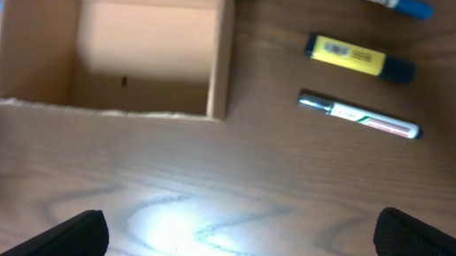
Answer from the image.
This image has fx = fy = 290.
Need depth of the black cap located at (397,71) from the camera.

30.2 cm

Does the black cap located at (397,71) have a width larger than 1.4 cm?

yes

